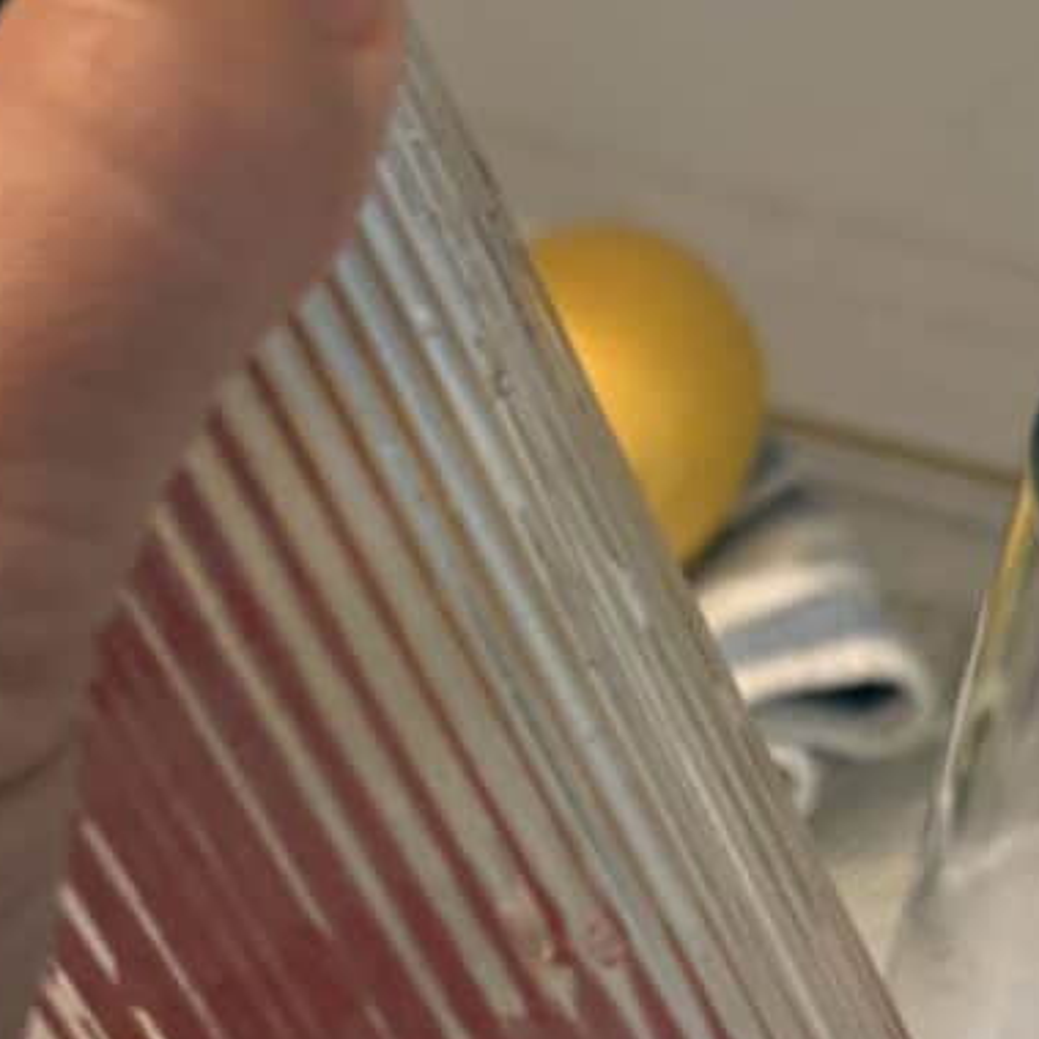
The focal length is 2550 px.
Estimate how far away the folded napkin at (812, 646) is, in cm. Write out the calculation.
Opposite edges: (762, 447), (920, 747)
Real size ~ 5.6 cm
Size in the image = sqrt((920 - 762)**2 + (747 - 447)**2) = 339 px
Distance = focal length * real size / size in the image = 2550 * 5.6 / 339 = 42.1 cm
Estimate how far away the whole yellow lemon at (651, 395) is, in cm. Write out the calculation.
Opposite edges: (539, 232), (698, 562)
Real size ~ 6.0 cm
Size in the image = sqrt((698 - 539)**2 + (562 - 232)**2) = 366 px
Distance = focal length * real size / size in the image = 2550 * 6.0 / 366 = 41.8 cm
